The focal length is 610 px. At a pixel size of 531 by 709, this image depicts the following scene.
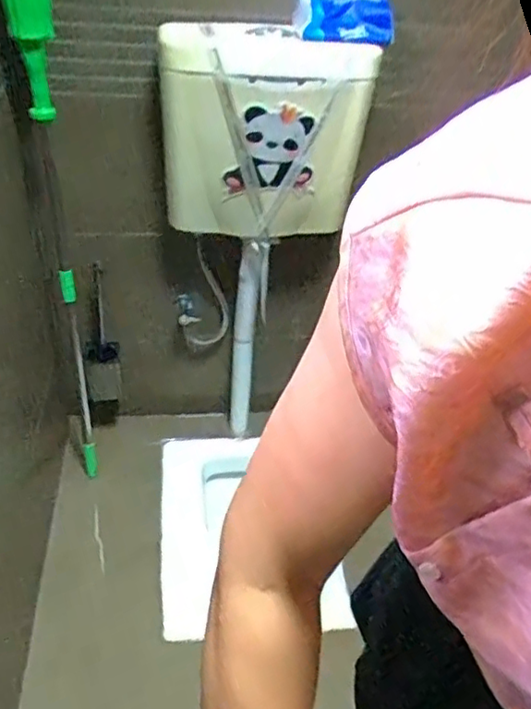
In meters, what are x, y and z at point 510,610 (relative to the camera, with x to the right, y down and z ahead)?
(0.112, 0.117, 0.282)

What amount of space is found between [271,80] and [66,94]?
0.35 m

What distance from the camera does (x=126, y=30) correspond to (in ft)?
3.24

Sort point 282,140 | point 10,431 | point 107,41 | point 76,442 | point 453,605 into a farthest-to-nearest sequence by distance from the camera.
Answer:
point 76,442, point 10,431, point 282,140, point 107,41, point 453,605

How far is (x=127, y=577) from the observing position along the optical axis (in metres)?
1.50

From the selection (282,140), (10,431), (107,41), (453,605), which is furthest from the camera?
(10,431)

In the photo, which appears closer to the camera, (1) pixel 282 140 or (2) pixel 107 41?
(2) pixel 107 41

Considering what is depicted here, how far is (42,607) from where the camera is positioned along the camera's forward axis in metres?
1.40

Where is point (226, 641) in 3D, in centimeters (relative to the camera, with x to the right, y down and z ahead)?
(-2.2, 16.6, 35.4)

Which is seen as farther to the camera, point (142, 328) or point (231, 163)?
point (142, 328)

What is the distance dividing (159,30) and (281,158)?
0.990 ft

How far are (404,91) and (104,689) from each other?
143.0cm

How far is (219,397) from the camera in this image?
1.75m

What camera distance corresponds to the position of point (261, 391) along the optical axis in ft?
5.80

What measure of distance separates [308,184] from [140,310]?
51.2cm

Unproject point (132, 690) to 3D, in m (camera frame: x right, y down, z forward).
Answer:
(-0.313, 0.790, 1.444)

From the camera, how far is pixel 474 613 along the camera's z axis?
0.30 metres

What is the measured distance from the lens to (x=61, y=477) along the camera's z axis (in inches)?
64.48

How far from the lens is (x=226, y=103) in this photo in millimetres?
1056

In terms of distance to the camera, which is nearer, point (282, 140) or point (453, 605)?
point (453, 605)

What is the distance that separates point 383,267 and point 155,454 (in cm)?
162.6

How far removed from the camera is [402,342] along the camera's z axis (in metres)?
0.23

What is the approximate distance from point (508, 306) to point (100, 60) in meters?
0.92
